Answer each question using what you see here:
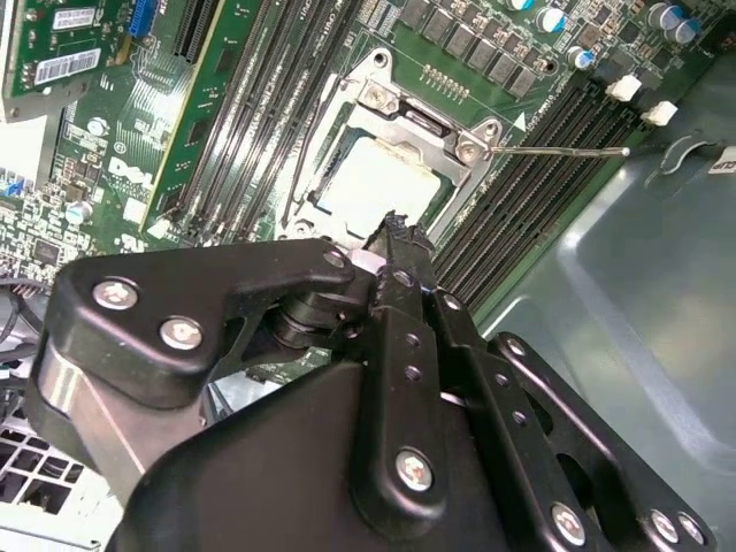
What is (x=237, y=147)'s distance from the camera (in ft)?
0.650

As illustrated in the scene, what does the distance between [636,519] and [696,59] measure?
18.8 centimetres

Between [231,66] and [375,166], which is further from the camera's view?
[375,166]

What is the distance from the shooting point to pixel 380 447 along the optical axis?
0.063 m

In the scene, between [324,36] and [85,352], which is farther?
[324,36]

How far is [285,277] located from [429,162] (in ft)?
0.394

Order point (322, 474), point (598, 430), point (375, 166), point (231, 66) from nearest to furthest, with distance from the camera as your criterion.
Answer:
point (322, 474)
point (598, 430)
point (231, 66)
point (375, 166)

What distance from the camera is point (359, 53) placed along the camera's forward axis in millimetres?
180

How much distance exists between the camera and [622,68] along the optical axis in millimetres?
170

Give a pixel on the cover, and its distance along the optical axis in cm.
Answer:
(397, 106), 18.8 cm

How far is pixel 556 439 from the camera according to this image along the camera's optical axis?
100 millimetres

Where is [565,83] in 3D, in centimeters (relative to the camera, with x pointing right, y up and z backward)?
(8.2, 7.9, -18.7)

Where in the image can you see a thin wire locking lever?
[564,150]

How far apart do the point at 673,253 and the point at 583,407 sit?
0.327ft

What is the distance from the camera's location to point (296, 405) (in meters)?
0.072

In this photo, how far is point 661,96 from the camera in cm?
17.8

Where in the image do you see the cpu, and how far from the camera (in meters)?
(373, 184), 0.203 meters

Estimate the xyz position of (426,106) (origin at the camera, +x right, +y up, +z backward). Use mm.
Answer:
(25, 69, -189)

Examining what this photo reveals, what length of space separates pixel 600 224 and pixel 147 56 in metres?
0.209

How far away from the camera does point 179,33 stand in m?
0.168
